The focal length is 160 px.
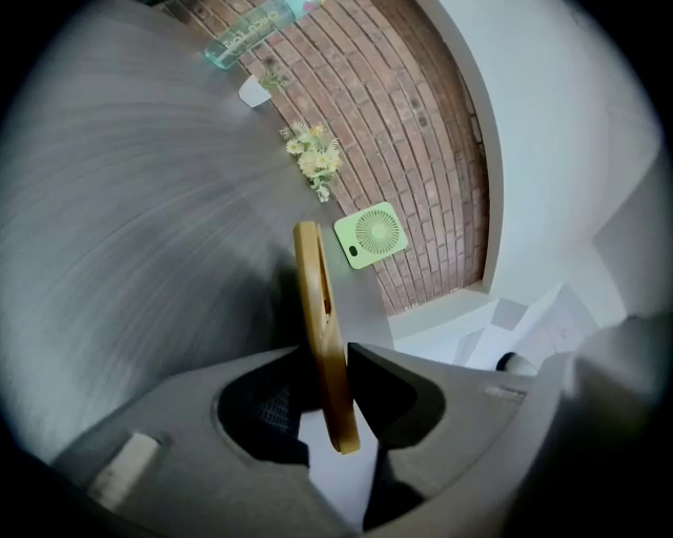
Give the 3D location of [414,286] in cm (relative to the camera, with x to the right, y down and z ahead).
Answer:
(51.4, 12.2, 94.2)

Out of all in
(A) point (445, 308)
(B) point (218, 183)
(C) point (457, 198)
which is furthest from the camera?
(A) point (445, 308)

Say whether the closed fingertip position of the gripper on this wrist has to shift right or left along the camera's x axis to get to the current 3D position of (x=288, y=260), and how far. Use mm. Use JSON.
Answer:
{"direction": "left", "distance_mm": 56}

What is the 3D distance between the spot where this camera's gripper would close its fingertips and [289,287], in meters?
0.072

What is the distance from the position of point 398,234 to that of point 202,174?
39.7 centimetres

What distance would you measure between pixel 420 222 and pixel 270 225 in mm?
713

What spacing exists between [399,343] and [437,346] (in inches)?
17.14

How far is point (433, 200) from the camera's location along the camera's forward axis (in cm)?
60.2

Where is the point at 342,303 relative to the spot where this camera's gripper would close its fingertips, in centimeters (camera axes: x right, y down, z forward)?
(0.5, 0.5, 14.1)

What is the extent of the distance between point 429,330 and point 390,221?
0.910m

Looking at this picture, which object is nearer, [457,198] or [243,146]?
[243,146]

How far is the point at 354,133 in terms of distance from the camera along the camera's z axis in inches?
17.96

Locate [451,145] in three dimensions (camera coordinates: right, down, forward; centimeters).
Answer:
(46.5, -48.3, 44.8)

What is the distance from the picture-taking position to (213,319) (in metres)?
0.073

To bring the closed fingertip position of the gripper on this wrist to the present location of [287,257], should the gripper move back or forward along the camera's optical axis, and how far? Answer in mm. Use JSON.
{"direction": "forward", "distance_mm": 55}

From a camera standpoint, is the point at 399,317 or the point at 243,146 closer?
the point at 243,146

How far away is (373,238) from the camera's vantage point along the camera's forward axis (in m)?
0.386

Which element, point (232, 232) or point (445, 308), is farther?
point (445, 308)

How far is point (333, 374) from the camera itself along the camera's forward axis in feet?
0.285

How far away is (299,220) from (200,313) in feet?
0.618

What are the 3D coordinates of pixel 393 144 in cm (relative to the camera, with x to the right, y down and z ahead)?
(21.8, -44.9, 47.4)

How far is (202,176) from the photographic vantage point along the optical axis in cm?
9.3

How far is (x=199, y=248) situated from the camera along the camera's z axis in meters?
0.079

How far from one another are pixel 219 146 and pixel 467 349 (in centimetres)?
247.3

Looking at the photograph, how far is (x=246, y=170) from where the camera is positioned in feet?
0.496

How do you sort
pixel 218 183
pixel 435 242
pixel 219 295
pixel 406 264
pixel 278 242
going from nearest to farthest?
pixel 219 295, pixel 218 183, pixel 278 242, pixel 435 242, pixel 406 264

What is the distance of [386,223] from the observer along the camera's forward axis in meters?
0.385
